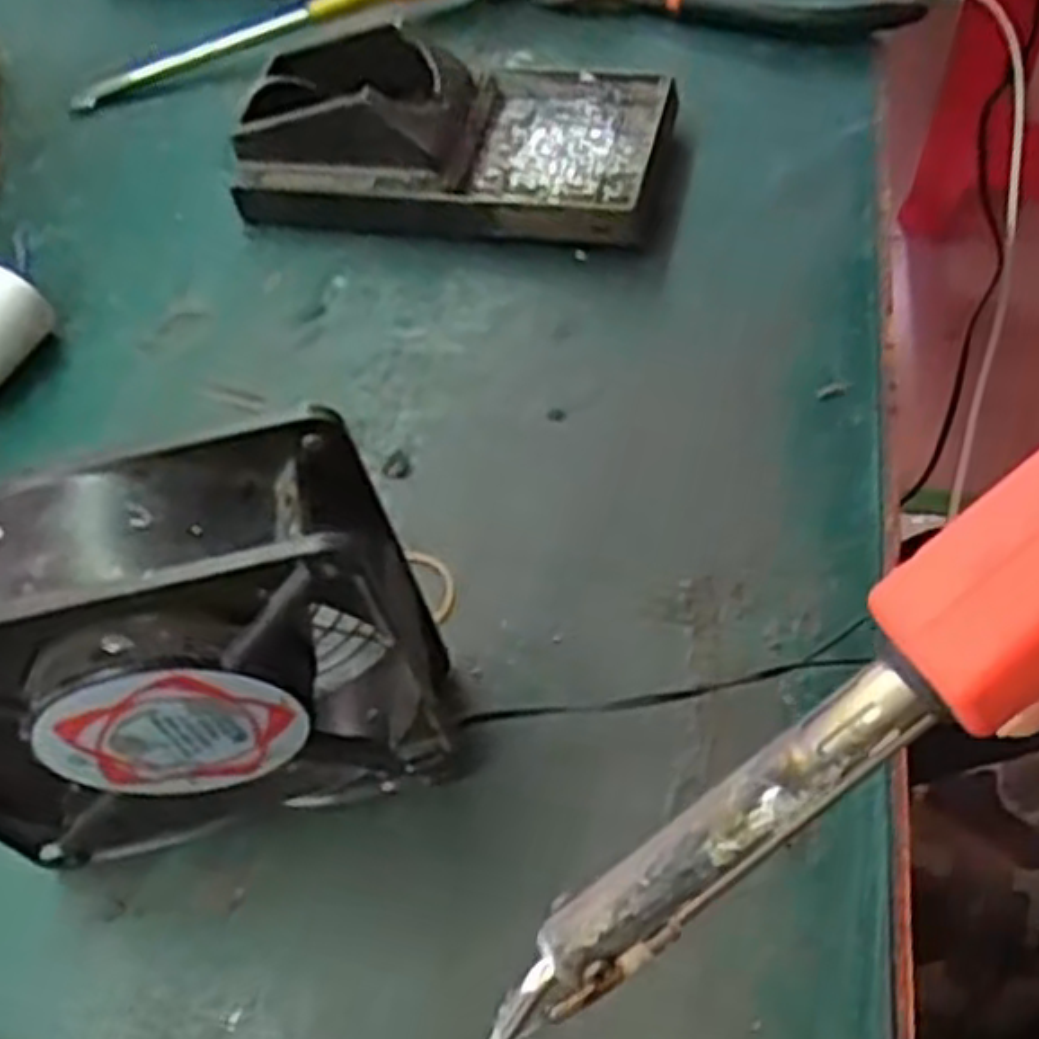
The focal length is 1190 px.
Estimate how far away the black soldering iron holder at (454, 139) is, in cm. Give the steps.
Edge pixels: (241, 117), (667, 153)
Actual size ≈ 16.2 cm
Size in pixels = √((667 - 241)² + (153 - 117)²) = 428 px
Distance = focal length · actual size / size in pixels = 1190 · 16.2 / 428 = 45.0 cm
